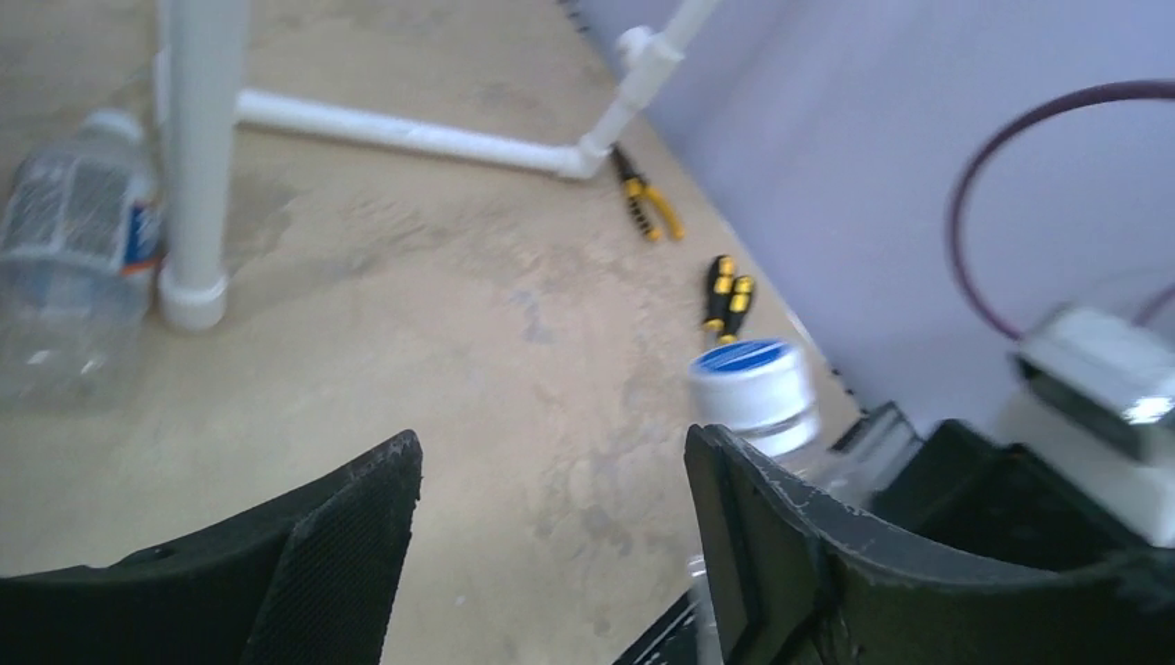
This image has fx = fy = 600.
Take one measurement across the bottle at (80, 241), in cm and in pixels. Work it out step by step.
Physical span ~ 17.0 cm
Opposite edges: (80, 125), (80, 403)
Span in pixels = 403 - 125 = 278 px
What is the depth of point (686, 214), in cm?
74.3
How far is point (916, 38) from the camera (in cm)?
61.4
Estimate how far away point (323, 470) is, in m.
0.38
